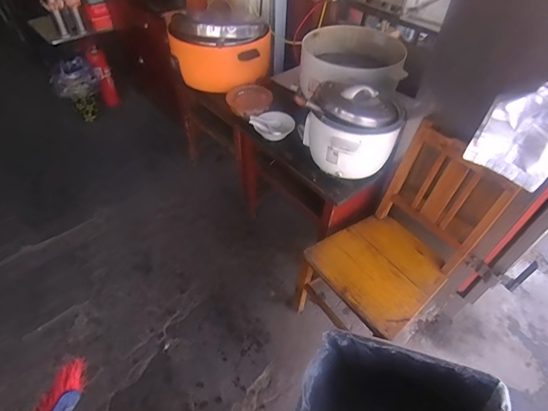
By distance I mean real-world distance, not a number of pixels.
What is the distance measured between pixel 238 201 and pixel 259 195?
126 mm

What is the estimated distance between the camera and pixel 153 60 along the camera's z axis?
2012 mm

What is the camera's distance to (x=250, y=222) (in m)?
1.711

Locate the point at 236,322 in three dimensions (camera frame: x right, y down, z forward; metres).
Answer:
(-0.154, 0.482, 1.406)

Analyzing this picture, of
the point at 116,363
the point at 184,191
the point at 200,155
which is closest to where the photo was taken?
the point at 116,363

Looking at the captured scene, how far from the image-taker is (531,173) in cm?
85.1

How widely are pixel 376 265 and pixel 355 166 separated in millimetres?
342

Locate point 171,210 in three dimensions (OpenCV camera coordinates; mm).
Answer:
(-560, 26, 1868)

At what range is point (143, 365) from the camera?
1250 millimetres

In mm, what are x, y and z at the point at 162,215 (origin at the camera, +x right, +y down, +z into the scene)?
(-601, 54, 1837)

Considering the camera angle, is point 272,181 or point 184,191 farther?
point 184,191

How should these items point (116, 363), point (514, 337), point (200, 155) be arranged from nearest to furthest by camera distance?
point (116, 363)
point (514, 337)
point (200, 155)

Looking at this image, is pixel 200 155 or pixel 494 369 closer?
pixel 494 369

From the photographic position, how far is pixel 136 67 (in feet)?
6.943

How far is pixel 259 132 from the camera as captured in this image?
1.350 metres

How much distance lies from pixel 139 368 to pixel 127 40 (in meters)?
1.729

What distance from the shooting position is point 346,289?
1.072m

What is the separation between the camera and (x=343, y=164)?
1.144 metres

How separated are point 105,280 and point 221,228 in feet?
1.876

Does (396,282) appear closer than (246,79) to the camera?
Yes

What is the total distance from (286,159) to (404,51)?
76.3 centimetres

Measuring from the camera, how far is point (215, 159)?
2.181m

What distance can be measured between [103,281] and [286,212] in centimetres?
87.7
